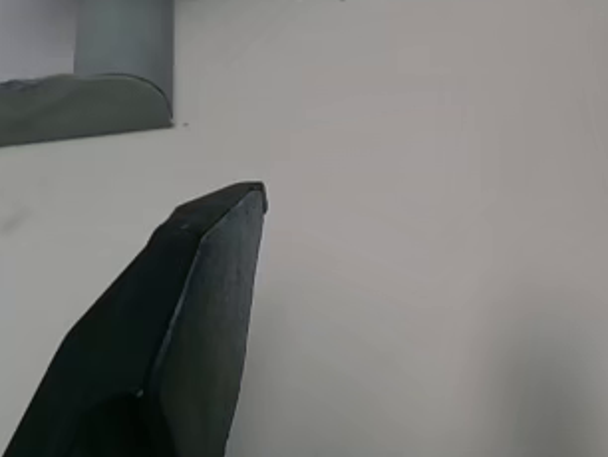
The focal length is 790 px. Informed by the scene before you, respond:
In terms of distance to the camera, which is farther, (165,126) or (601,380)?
(165,126)

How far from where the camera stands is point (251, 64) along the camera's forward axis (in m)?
0.238

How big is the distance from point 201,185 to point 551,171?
0.314 feet

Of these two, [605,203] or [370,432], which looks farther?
[605,203]

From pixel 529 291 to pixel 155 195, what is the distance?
102 mm

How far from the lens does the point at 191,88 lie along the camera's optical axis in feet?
0.773

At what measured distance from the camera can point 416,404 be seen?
18.2 cm

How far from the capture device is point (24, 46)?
246 millimetres

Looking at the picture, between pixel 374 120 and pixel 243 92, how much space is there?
1.57 inches

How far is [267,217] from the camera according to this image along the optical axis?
21.1 centimetres

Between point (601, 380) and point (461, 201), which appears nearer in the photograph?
point (601, 380)

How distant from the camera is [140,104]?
0.221m

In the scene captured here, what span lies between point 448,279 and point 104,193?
9.5 centimetres

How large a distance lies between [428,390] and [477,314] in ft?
0.074

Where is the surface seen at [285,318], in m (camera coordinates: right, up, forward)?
(-0.004, -0.022, 0.196)

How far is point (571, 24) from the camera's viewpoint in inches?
9.22

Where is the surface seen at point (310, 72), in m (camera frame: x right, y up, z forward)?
(0.002, 0.047, 0.234)

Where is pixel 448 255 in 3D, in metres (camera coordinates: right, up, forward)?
(0.037, -0.007, 0.199)

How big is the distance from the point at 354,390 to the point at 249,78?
0.100m

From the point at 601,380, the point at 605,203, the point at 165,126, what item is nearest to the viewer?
the point at 601,380

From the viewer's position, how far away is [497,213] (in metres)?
0.204

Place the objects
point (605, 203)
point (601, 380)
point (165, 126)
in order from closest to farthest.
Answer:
point (601, 380), point (605, 203), point (165, 126)

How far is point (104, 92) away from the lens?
0.709 feet
